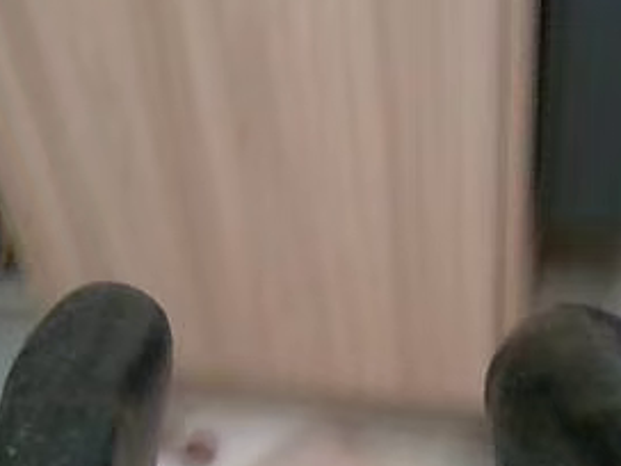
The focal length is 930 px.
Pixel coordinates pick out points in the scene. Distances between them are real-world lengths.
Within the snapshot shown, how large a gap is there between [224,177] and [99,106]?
0.149 m

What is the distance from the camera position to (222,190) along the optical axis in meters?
0.981

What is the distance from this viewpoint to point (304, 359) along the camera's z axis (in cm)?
108.8

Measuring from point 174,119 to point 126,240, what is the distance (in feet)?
0.589

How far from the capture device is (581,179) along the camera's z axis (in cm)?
105.3

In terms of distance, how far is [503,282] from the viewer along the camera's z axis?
3.135 feet

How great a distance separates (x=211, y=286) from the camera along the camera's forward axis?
3.477 feet

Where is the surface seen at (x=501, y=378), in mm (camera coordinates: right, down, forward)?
(20, 16, 98)

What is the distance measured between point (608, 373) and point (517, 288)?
35.73 inches

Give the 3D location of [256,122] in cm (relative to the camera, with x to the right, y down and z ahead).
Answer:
(-5.4, -10.8, 92.4)

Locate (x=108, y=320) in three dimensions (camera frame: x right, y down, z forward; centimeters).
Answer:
(-2.1, 0.9, 9.4)

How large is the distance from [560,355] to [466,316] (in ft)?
3.012

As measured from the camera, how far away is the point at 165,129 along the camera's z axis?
3.135ft

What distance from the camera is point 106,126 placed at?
3.189ft

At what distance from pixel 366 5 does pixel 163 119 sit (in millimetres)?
247

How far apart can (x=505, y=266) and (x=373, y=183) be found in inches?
6.28

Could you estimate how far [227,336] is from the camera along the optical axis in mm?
1102

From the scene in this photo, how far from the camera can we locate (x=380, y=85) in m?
0.870
